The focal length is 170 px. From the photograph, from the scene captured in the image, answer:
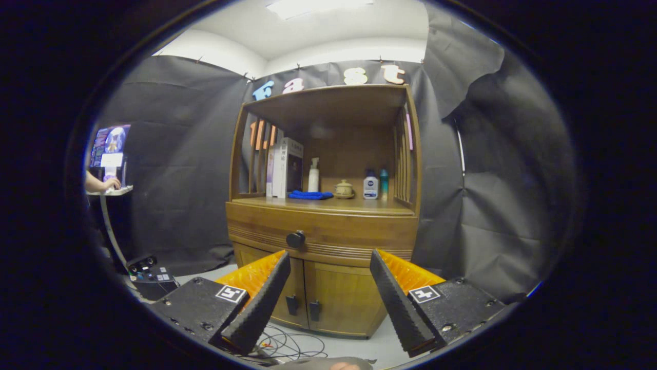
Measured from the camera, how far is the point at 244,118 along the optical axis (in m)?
0.501

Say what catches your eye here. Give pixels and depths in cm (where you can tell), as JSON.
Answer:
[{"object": "blue cloth", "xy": [310, 195], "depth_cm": 61.4}, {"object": "monitor", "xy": [109, 146]}, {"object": "small lidded pot", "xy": [343, 189], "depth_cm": 65.3}, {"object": "wooden cabinet", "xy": [329, 293], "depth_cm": 37.8}, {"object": "white pump bottle", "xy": [313, 176], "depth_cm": 70.5}]

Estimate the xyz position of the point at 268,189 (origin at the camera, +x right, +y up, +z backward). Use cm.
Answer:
(-26.7, -1.0, -64.4)

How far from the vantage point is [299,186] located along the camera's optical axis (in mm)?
733

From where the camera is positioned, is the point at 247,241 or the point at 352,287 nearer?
the point at 352,287

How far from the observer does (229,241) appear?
1193 mm

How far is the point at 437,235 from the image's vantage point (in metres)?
0.786

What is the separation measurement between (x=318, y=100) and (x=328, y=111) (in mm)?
84

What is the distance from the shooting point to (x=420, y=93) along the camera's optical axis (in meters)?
0.834

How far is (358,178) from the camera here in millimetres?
711

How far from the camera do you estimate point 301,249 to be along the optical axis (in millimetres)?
388

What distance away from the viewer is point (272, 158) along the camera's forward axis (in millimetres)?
638

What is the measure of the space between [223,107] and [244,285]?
162.9cm

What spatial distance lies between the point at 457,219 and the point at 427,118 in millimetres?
723

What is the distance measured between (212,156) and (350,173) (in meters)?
1.121

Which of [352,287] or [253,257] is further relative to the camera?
[253,257]

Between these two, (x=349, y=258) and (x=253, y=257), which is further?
(x=253, y=257)

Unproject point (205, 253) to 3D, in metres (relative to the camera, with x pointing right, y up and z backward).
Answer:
(-1.071, -0.636, -0.946)
